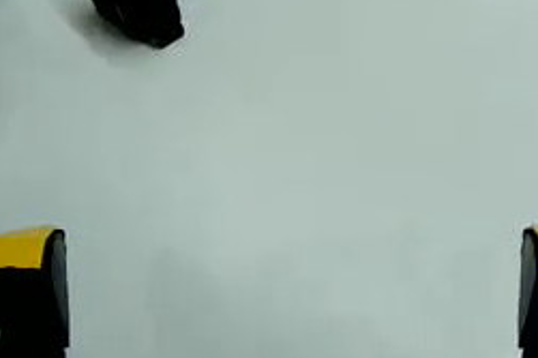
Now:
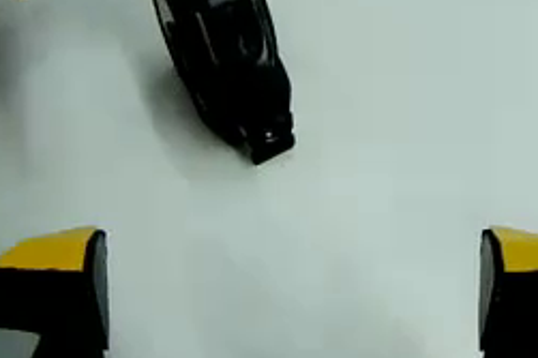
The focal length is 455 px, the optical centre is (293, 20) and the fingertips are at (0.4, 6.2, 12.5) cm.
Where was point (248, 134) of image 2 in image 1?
[155, 25]
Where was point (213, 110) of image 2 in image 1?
[129, 19]
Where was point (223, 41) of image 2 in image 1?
out of view
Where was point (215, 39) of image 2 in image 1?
out of view
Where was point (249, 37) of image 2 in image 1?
out of view
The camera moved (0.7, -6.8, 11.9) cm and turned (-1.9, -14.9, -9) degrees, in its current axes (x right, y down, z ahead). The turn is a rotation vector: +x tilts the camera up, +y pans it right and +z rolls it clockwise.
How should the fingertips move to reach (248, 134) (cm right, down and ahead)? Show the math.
Match in image 1: (155, 25)
Lens distortion: small
Corrected for the turn = (155, 25) rotated by (1.9, 14.9, 9) degrees = (279, -2)
Parallax in y = -2 − 134 = -136 px
Pixels from centre = -2 − 20 = -22 px
Depth = (focal length × move down − pixels from centre × move ahead) ÷ parallax = (455 × (-6.8) − (-22) × 11.9) ÷ (-136) = (-3094 − (-261.8)) ÷ (-136) = -2832.2 ÷ (-136) = 20.8 cm
Right of the camera = (x − centre x) × depth ÷ focal length = (248 − 293) × 20.8 ÷ 455 = -2.1 cm
Down from the camera = (y − centre y) × depth ÷ focal length = (134 − 20) × 20.8 ÷ 455 = 5.2 cm
Offset = (right, down, depth) − fingertips = (-2.1, 5.2, 20.8) − (0.4, 6.2, 12.5) = (-2.5, -1.0, 8.3) cm
Is that point where the fingertips would close? no
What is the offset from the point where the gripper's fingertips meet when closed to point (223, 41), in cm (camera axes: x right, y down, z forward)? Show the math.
Match in image 1: out of view, so can't triangulate
Depth by eye ≈ 19.3 cm
Right of the camera = (x − centre x) × depth ÷ focal length = (223 − 293) × 19.3 ÷ 455 = -3.0 cm
Down from the camera = (y − centre y) × depth ÷ focal length = (41 − 20) × 19.3 ÷ 455 = 0.9 cm
Offset = (right, down, depth) − fingertips = (-3.0, 0.9, 19.3) − (0.4, 6.2, 12.5) = (-3.4, -5.3, 6.8) cm
Is that point where the fingertips would close? no
